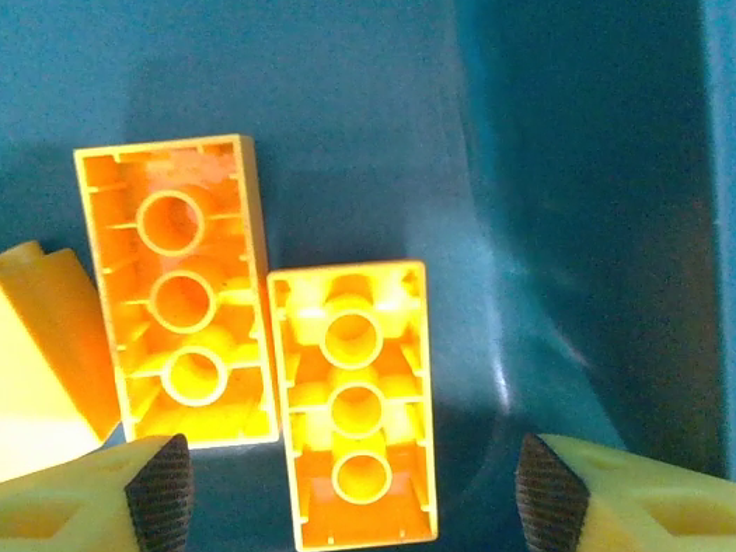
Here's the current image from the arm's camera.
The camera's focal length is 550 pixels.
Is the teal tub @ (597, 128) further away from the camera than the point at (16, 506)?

yep

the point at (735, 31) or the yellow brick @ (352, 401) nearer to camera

the point at (735, 31)

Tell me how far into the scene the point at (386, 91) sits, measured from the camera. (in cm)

12.5 centimeters

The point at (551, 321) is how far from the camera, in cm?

12.1 centimeters

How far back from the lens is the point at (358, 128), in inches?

5.0 inches

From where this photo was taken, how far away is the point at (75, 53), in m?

0.118 meters

